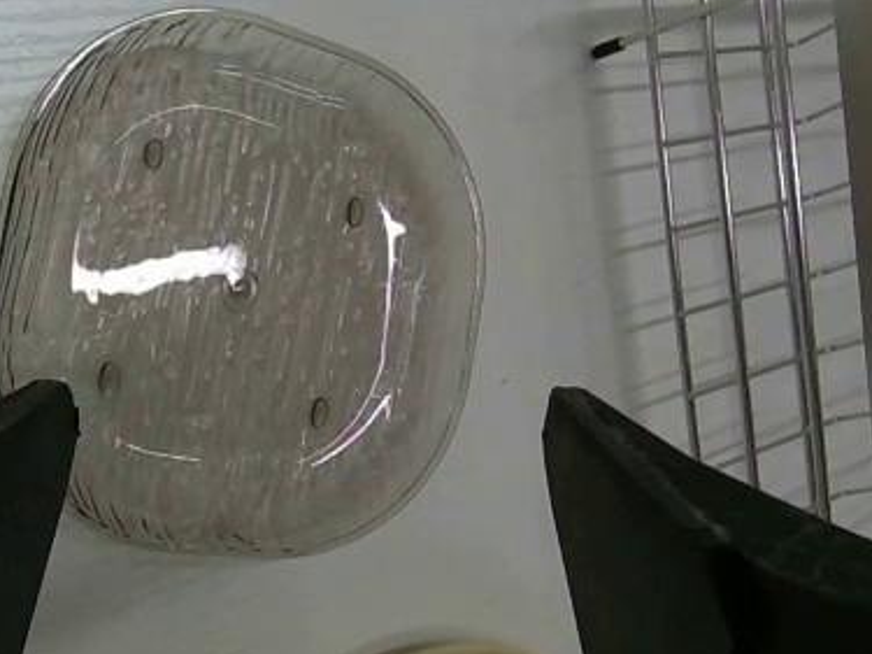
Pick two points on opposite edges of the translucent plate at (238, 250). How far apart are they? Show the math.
True size: about 14.6 cm
Opposite edges: (191, 547), (278, 26)
Size in the image = sqrt((278 - 191)^2 + (547 - 26)^2) = 528 px
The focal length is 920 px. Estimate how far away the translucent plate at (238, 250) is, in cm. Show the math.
Distance from the camera = focal length * true size / size in the image = 920 * 14.6 / 528 = 25.4 cm
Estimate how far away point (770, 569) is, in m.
0.075
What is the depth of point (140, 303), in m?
0.250
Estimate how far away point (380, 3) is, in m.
0.291
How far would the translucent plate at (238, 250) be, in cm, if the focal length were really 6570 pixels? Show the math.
Distance from the camera = focal length * true size / size in the image = 6570 * 14.6 / 528 = 181.7 cm
